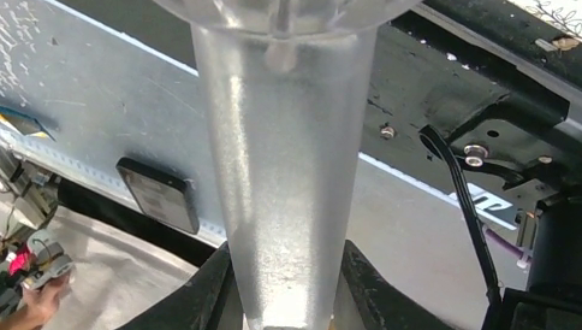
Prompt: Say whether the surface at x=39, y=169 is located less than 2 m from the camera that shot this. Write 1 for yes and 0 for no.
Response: 1

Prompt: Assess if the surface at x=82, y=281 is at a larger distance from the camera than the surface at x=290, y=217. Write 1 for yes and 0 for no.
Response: 1

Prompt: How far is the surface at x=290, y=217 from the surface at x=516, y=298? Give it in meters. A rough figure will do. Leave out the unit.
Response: 0.20

